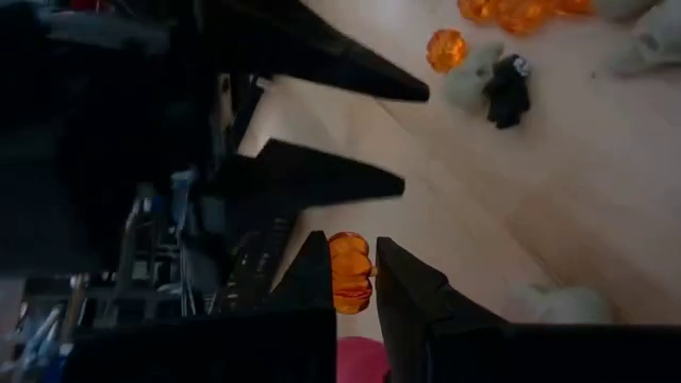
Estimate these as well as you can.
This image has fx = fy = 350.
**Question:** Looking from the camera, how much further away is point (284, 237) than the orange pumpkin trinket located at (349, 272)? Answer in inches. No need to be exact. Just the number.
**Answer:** 8

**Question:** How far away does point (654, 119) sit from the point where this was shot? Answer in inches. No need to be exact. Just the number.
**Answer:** 5

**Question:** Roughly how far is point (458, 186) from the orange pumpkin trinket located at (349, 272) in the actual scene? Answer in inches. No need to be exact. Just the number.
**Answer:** 4

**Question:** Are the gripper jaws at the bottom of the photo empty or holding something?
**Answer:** They are holding a small, shiny orange trinket.

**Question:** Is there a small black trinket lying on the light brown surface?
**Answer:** Yes, there is.

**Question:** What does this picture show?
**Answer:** Black gripper jaws hold a small orange trinket over a light brown surface, with more orange, pale and black trinkets scattered about and a cluttered dark area to the left.

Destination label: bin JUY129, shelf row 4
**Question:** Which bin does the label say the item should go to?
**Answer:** The label says it should go to bin JUY129.

